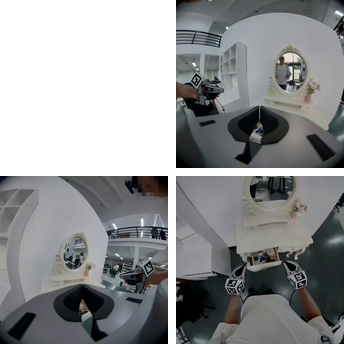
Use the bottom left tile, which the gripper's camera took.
Operator: What depth would a depth sensor at the camera report for the point at <97, 232>?
A. 0.65 m
B. 1.11 m
Robot: B
Operator: Which is more close to camera, the point at <113, 287> or the point at <74, 258>?
A. the point at <74, 258>
B. the point at <113, 287>
Robot: A
Operator: Tell me the distance between the camera and the point at <125, 285>.
A. 1.66 m
B. 2.41 m
Robot: B
Operator: I'd like to know how much farther the point at <106, 217> is than the point at <78, 239> from where the camera is.
A. 1.49 m
B. 5.59 m
C. 2.89 m
Robot: C
